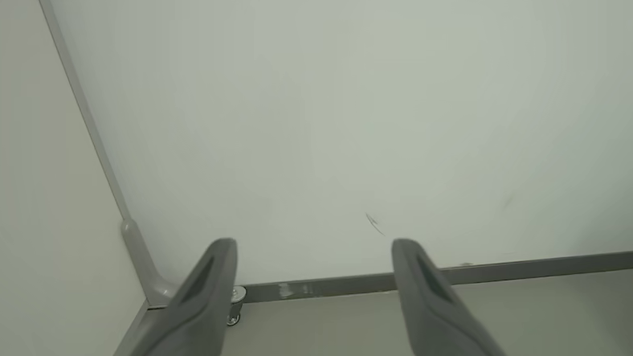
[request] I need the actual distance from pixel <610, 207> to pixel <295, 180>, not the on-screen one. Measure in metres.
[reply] 0.600 m
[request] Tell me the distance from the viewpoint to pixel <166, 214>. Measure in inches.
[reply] 29.5 in
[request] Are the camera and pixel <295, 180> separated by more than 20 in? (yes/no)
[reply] Yes
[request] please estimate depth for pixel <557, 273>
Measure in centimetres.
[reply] 78.7 cm
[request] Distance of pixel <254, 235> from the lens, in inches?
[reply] 30.2 in
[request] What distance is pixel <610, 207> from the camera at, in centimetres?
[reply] 72.5 cm
